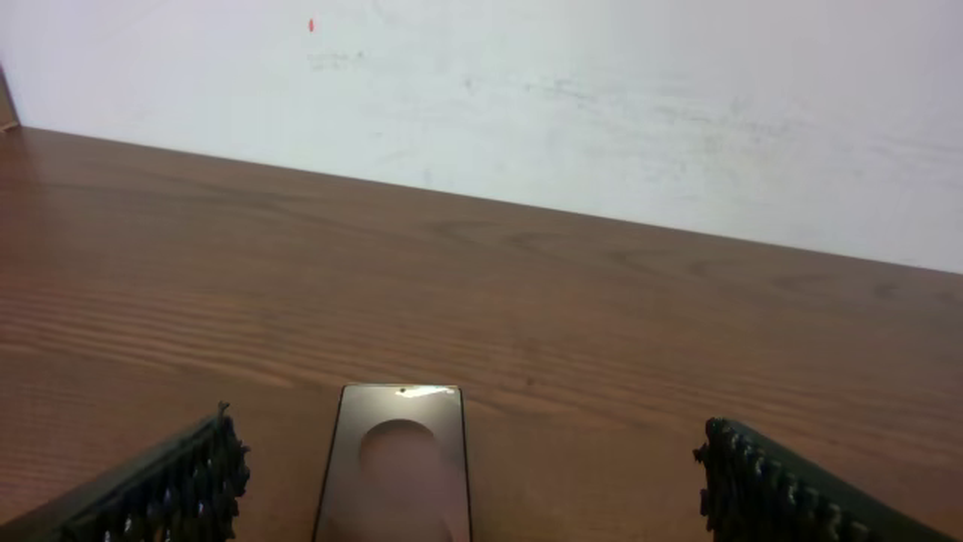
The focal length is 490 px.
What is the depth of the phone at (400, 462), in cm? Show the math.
Physical size ≈ 7.5 cm
Edge pixels: (328, 462), (465, 462)
Size in the image = 465 − 328 = 137 px
Depth = focal length × physical size ÷ size in the image = 490 × 7.5 ÷ 137 = 26.8 cm
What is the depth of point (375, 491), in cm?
25.8
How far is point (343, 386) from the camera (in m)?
0.32
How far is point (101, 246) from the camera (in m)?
0.40
